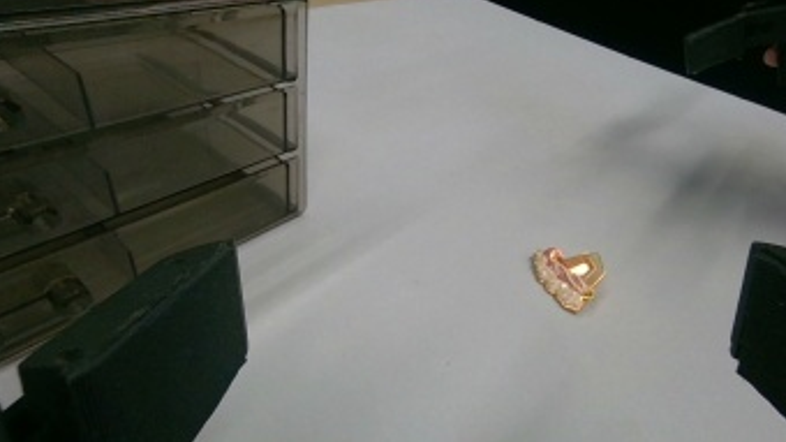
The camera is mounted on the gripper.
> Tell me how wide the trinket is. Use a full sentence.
The physical width of the trinket comes out to 1.1 in.
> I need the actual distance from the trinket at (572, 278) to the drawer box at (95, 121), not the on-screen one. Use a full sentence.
The distance of the trinket from the drawer box is about 7.8 in.
